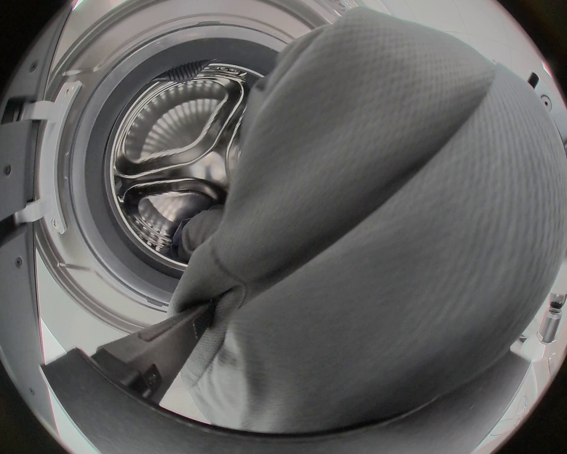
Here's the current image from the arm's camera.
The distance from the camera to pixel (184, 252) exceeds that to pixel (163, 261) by 1.3 inches.
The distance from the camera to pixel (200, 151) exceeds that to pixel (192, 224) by 3.3 inches.
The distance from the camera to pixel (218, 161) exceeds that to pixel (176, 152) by 2.4 inches.
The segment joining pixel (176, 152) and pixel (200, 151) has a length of 2.2 inches.
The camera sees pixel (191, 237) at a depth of 8.7 inches.
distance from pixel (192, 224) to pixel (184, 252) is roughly 1.9 inches
